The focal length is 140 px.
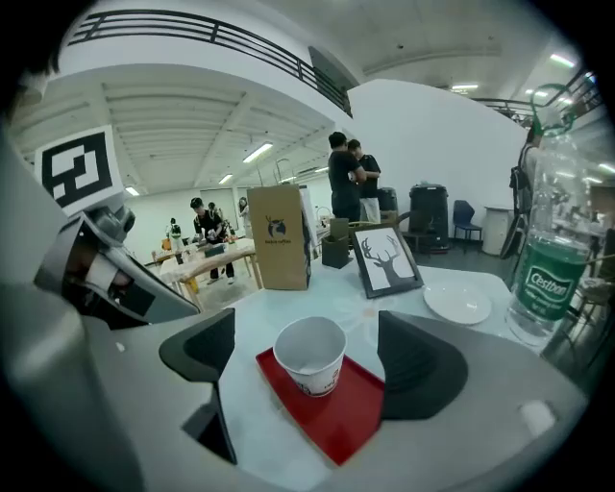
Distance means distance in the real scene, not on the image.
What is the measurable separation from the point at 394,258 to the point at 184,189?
601.6 centimetres

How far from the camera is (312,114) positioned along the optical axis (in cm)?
187.3

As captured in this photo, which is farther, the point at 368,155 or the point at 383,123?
the point at 383,123

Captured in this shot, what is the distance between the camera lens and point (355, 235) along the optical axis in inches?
15.27

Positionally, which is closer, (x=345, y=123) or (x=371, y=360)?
(x=371, y=360)

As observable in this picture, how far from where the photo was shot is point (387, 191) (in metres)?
2.103

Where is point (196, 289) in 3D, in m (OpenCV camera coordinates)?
(-1.917, 0.814, 2.111)

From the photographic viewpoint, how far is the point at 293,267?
0.354m

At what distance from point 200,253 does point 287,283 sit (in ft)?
5.905

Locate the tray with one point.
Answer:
[341, 418]

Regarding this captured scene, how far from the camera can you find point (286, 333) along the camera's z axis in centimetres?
14.8

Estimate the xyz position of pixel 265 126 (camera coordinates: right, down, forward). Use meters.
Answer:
(-0.801, -2.283, 2.336)

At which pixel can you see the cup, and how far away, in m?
(310, 357), 0.165 m

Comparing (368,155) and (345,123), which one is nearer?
(368,155)

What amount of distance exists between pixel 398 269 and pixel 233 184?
19.397ft

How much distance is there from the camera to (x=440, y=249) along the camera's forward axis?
1.623m

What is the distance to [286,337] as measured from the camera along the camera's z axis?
146 millimetres

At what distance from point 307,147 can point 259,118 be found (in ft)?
5.487

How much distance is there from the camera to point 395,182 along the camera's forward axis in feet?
7.672
